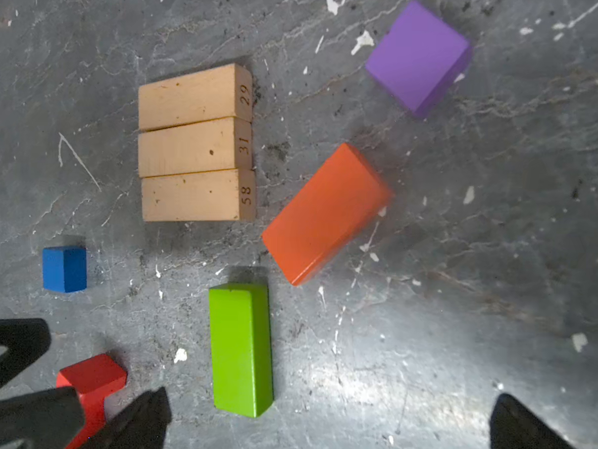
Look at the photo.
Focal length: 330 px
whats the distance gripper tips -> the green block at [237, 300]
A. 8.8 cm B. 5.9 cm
A.
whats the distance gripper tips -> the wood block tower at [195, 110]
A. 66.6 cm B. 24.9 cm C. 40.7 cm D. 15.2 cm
D.
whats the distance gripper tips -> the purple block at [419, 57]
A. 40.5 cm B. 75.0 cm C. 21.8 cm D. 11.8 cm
D.
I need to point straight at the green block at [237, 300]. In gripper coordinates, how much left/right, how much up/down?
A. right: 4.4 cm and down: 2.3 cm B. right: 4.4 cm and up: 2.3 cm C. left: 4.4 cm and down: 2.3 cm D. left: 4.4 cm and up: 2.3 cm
C.
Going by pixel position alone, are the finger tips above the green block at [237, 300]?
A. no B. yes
A.
